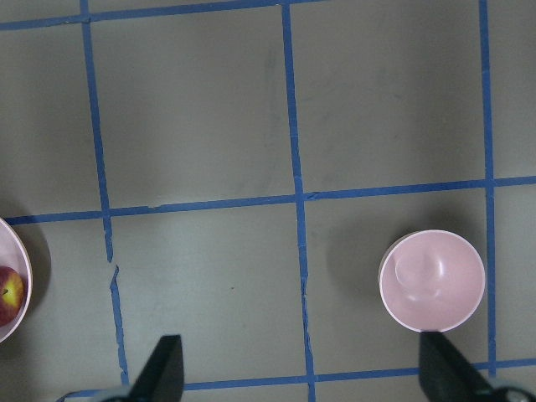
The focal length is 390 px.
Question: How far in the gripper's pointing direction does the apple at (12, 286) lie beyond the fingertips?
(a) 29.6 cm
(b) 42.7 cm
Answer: a

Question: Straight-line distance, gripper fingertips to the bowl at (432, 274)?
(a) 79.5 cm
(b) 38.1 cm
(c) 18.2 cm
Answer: b

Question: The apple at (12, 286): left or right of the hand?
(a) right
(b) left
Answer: b

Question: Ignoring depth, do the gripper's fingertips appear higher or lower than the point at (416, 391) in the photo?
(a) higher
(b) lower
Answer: a

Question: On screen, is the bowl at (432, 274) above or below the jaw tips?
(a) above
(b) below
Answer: a

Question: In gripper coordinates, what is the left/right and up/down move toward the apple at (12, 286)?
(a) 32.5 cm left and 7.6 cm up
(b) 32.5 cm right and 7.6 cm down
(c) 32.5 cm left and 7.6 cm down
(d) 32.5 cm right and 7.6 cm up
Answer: c

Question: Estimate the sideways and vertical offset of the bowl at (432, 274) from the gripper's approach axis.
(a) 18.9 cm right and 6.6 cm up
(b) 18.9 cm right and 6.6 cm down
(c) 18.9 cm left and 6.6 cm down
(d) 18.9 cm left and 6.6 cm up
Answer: b

